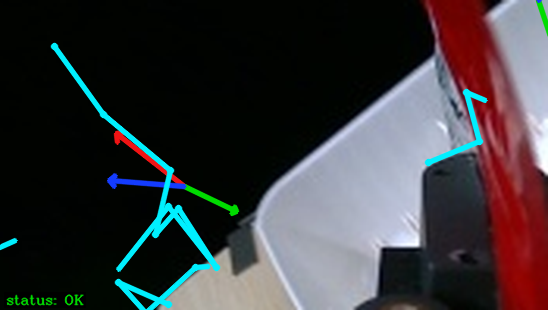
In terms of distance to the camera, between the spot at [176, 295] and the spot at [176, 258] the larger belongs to the spot at [176, 258].
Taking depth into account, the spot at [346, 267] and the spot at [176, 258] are 36 inches apart.
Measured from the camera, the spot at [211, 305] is 20 inches away.
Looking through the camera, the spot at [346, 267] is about 17 inches away.
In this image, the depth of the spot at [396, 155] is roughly 16 inches.
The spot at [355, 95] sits 47 inches from the camera.
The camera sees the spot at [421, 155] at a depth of 16 inches.
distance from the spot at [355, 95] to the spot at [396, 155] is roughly 32 inches
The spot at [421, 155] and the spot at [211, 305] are 8 inches apart.
